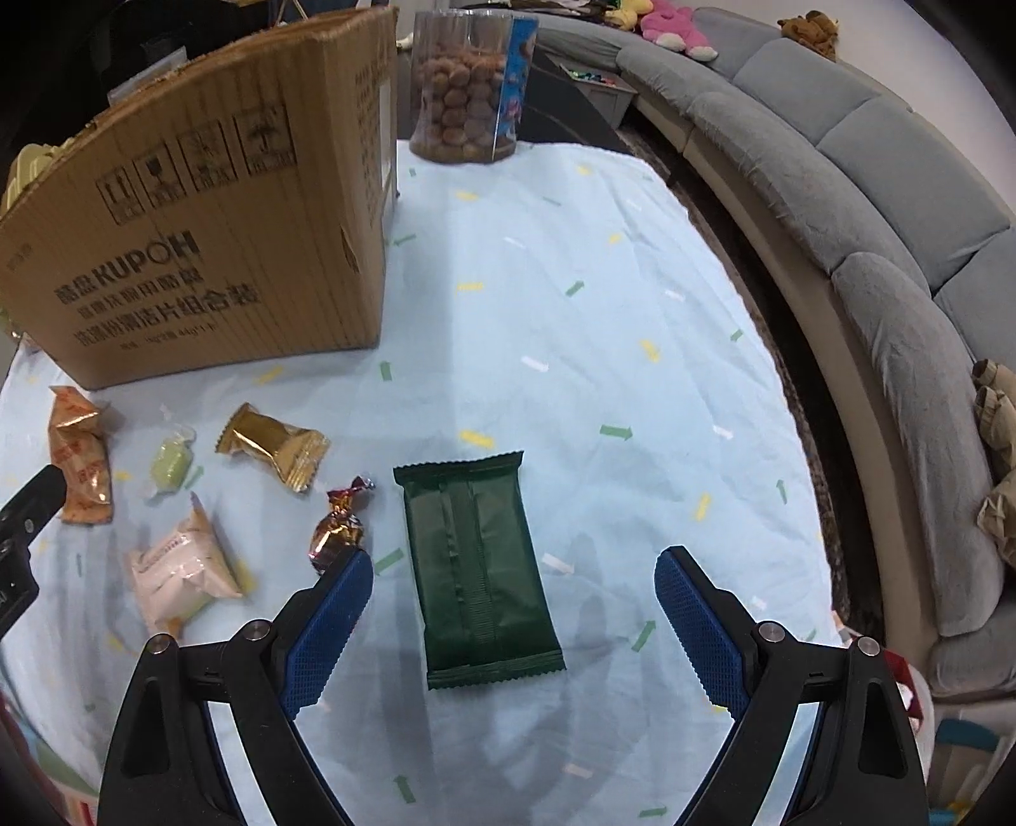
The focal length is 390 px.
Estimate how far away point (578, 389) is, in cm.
19.0
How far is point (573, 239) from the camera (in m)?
0.238
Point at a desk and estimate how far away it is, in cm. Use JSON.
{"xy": [604, 305], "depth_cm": 21.6}
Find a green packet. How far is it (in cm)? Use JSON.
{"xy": [477, 565], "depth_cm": 14.4}
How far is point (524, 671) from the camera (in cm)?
13.2
